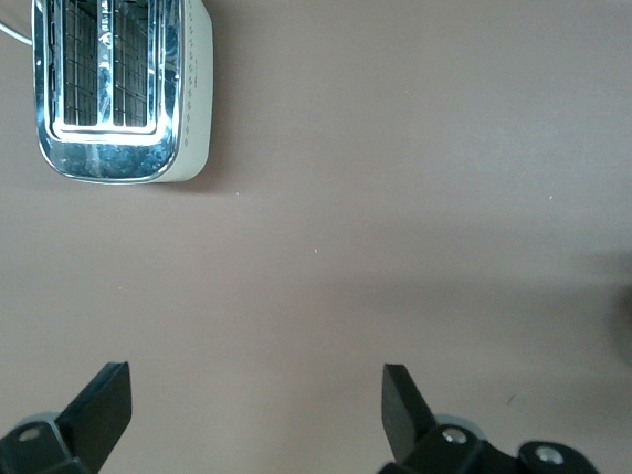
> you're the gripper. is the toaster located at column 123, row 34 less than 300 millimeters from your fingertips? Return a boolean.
false
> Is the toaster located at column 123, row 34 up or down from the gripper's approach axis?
up
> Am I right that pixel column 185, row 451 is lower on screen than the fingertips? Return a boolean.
true
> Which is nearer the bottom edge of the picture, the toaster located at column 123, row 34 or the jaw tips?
the jaw tips
